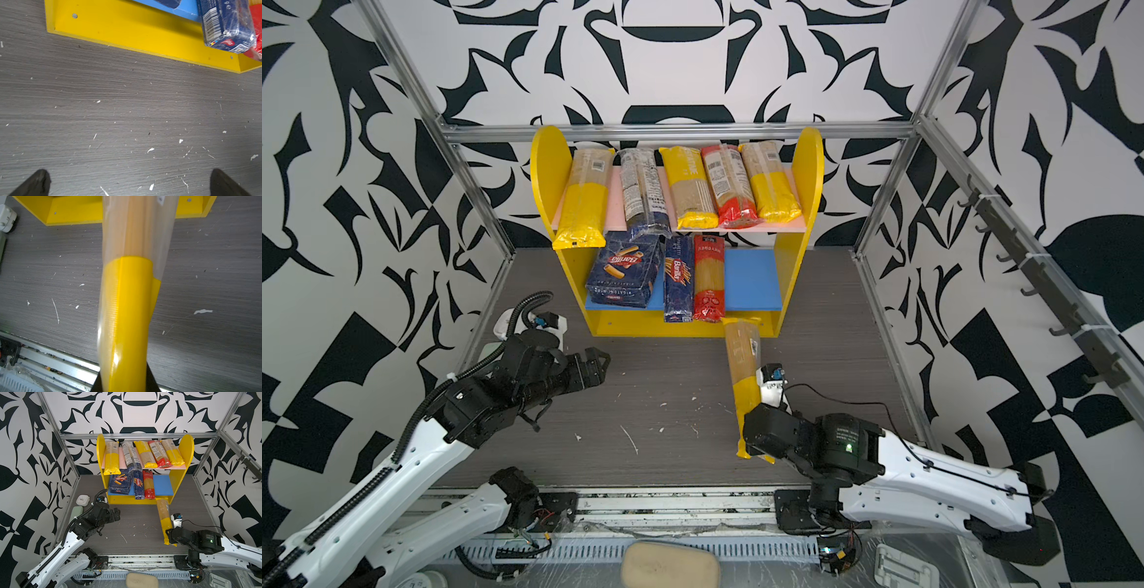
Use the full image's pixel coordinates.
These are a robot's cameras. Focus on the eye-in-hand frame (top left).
The forward offset of the narrow Barilla box at pixel x=221, y=9 from the gripper's fingertips along the gripper's axis is 17.2 centimeters.
Along its own axes, the gripper should go toward the narrow Barilla box at pixel x=221, y=9 by 12.5 centimeters right and 7.2 centimeters up.
